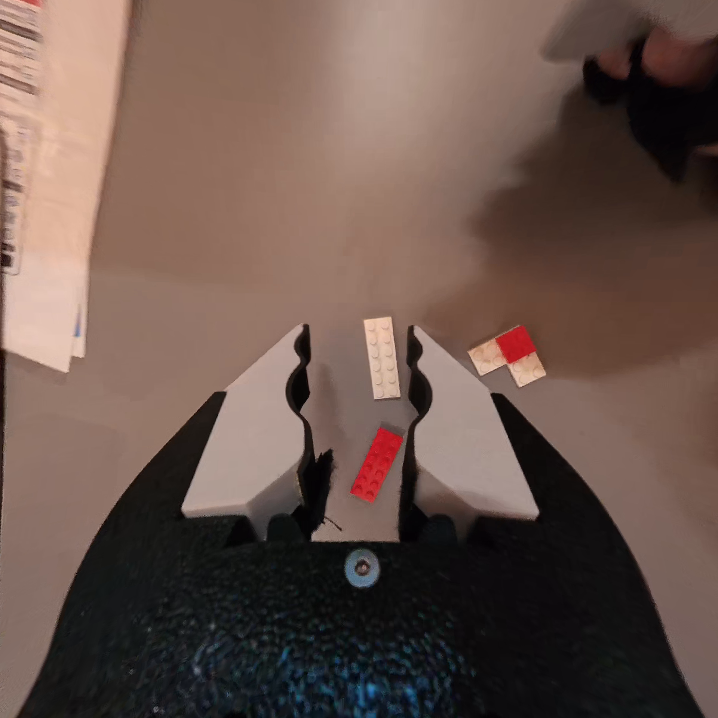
What's nearer the camera in this picture, pixel (331, 37) or pixel (221, 518)?
Pixel (221, 518).
What's nearer the camera in this picture, pixel (317, 46) or pixel (487, 633)?
Pixel (487, 633).
What's nearer the camera in this picture, pixel (669, 556) or pixel (481, 504)?
Pixel (481, 504).
For this image, determine the depth of pixel (619, 189). (in millimeters)
154 mm.
Tell me the distance between pixel (331, 37) and pixel (317, 46). (in millimeters)
8 mm.
